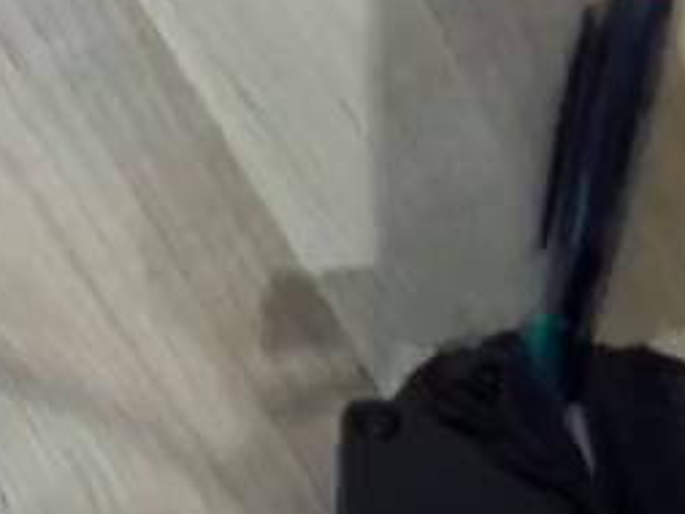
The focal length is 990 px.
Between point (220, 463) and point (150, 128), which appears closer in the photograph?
point (150, 128)

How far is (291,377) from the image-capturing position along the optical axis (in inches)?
8.10

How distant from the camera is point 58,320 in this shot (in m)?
0.196

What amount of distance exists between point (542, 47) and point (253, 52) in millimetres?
55

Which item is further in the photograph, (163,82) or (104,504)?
(104,504)

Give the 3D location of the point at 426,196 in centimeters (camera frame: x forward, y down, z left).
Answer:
(19.6, -1.2, -1.7)

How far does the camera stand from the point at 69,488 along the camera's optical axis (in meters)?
0.209

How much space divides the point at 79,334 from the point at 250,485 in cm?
5.0

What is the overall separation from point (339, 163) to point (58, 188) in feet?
0.178

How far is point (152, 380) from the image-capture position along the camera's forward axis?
203 mm

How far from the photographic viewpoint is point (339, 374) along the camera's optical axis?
0.678ft

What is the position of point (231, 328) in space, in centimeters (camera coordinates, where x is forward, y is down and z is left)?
(20.1, 1.5, 2.3)

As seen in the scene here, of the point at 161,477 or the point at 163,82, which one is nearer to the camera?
the point at 163,82

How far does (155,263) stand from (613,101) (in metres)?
0.092

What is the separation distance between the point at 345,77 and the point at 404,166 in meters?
0.021

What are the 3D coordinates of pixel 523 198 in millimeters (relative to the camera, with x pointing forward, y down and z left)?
(198, -12, -36)

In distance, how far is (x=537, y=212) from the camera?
0.654 ft

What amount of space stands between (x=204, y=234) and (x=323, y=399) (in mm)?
44

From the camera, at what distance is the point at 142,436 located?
0.678ft

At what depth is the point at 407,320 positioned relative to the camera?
20.4 centimetres

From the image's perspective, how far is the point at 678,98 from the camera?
7.69 inches
